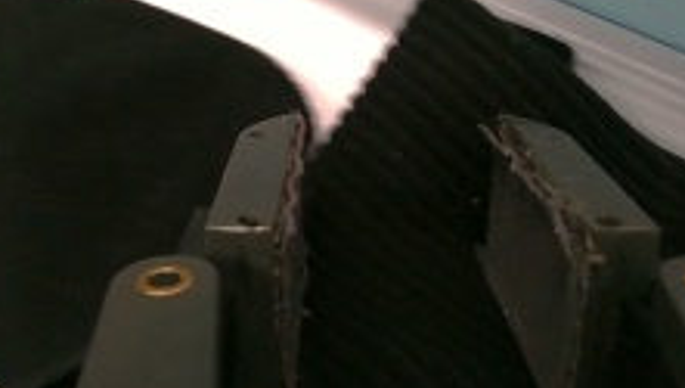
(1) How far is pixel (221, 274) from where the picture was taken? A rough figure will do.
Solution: 3 in
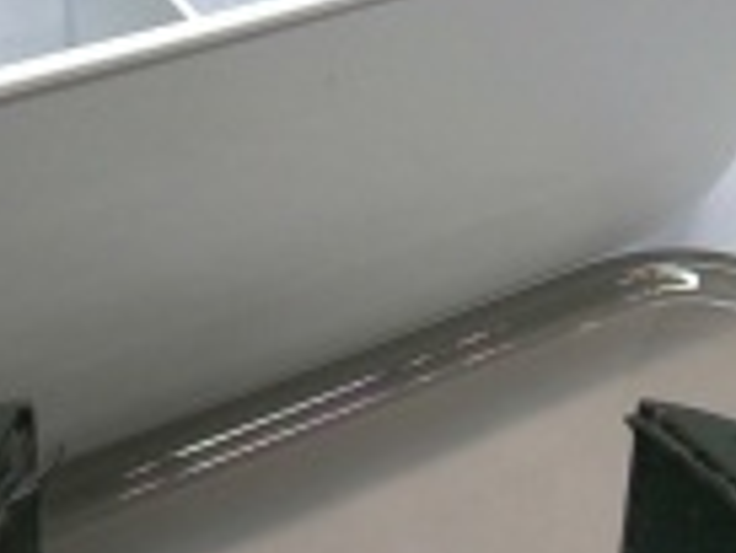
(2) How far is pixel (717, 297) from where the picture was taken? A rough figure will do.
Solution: 9 in
